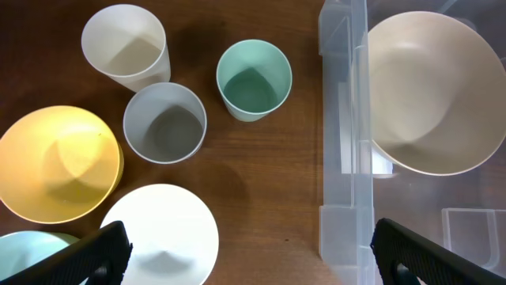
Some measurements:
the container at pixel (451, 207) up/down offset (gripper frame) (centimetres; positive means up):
-15.8
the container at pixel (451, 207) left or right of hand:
right
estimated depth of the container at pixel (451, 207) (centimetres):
34.6
